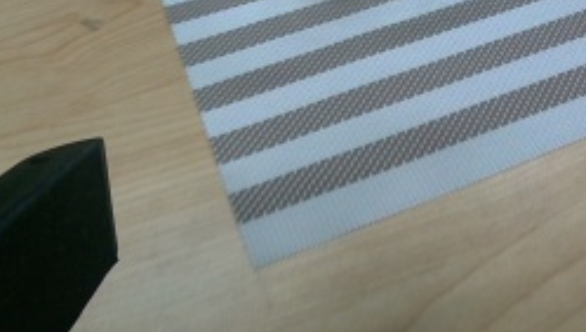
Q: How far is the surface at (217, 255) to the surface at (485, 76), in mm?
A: Around 110 millimetres, point to point.
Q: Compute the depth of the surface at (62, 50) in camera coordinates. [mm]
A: Somewhere near 201 millimetres.
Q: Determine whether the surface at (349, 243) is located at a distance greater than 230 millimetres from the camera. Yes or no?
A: No.
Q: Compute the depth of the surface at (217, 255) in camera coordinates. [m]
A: 0.155 metres from the camera.
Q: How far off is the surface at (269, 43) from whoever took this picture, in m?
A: I'd estimate 0.194 metres.
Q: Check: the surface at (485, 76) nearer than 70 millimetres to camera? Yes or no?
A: No.
